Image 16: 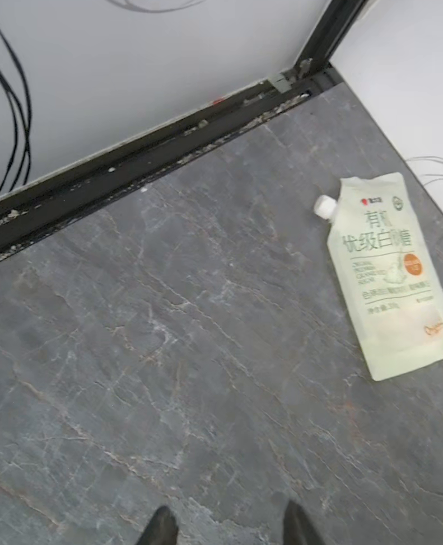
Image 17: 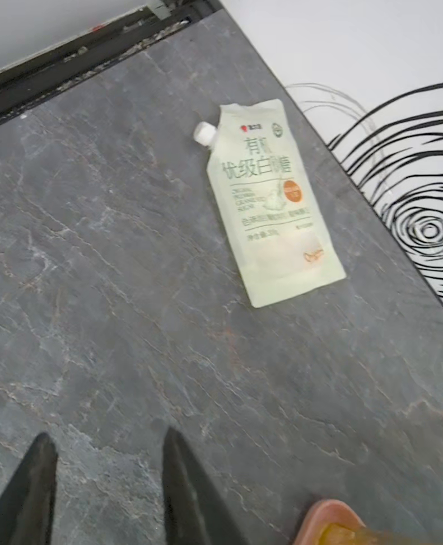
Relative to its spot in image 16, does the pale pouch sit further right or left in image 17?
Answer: left
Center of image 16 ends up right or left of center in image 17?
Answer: left
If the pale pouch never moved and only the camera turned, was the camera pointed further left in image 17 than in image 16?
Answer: no
